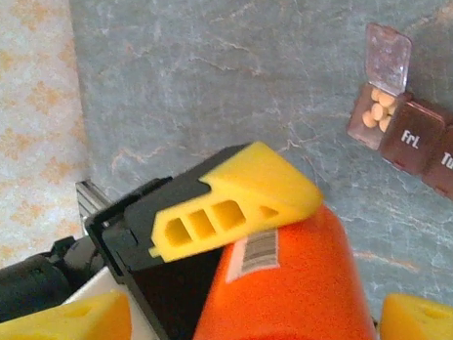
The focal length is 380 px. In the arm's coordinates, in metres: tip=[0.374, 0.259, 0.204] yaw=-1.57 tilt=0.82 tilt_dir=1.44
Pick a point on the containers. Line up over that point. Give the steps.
Containers: at (446, 156)
Spot straight below the gripper: (256, 311)
Gap right in the image ≈ -0.018 m, after correcting for the viewing angle (in raw pixels, the point is right of the landing spot)
Gap up in the image ≈ -0.002 m
Image right, in the arm's axes = (cos(yaw), sin(yaw)) = (cos(-1.57), sin(-1.57)) = (0.001, -1.000)
Image up, in the arm's axes = (-sin(yaw), cos(yaw)) = (1.000, 0.001)
Move = gap right × image right + gap up × image up = -0.018 × (0.001, -1.000) + (-0.002) × (1.000, 0.001) = (-0.002, 0.018) m
Goal = tip + move = (0.374, 0.259) + (-0.002, 0.018) = (0.372, 0.277) m
Length of the move = √((-0.002)² + 0.018²) = 0.018 m
Already lined up (within 0.02 m)? 0.018 < 0.02, so yes
